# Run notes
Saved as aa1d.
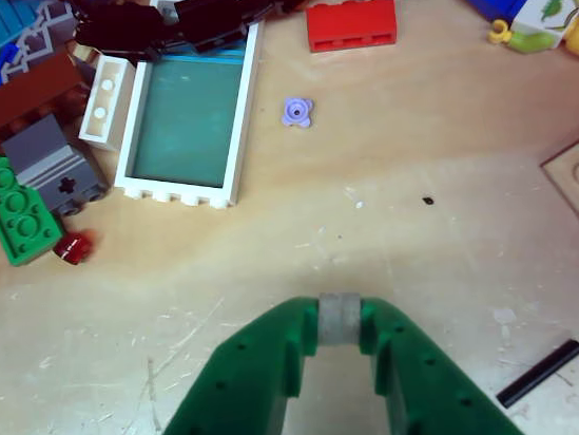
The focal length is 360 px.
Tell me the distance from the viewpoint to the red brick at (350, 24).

~14.5 centimetres

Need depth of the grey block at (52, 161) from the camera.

~13.4 centimetres

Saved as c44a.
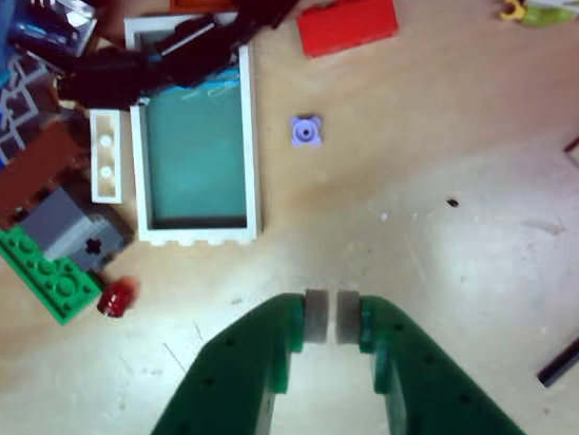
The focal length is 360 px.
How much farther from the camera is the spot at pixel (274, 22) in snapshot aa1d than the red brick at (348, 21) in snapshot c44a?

6.8 centimetres

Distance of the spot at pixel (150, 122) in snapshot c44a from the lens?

~9.4 centimetres

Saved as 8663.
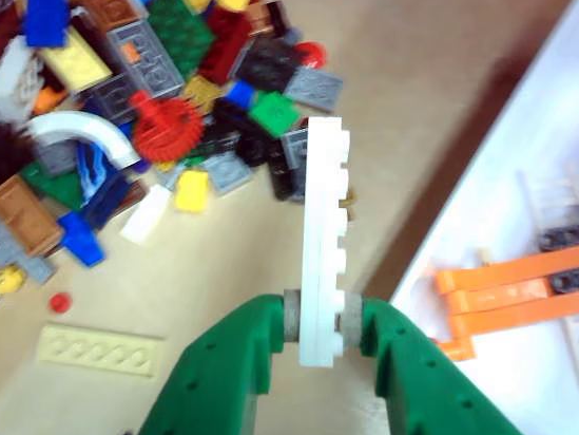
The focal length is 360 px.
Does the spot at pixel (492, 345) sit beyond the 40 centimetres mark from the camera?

no

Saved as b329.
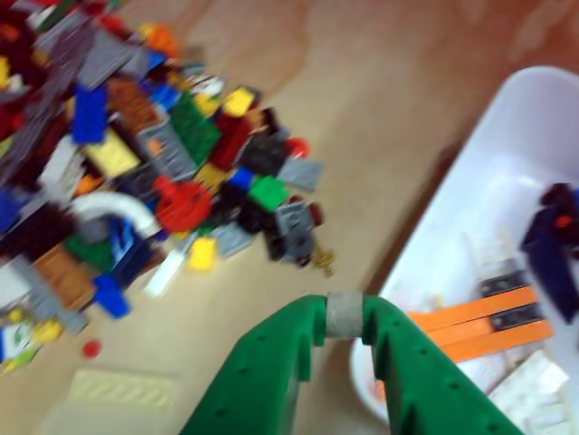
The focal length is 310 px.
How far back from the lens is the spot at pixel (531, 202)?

~26.9 centimetres

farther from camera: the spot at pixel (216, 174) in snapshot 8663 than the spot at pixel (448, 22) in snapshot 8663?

no

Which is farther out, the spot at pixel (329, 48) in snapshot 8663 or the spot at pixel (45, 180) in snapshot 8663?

the spot at pixel (329, 48) in snapshot 8663

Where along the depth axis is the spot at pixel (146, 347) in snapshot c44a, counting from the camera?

~10.2 centimetres

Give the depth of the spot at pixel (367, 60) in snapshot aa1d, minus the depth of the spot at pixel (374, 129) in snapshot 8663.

-6.1 centimetres

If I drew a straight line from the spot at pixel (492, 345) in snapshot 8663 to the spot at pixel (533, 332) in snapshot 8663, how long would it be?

~2.2 centimetres

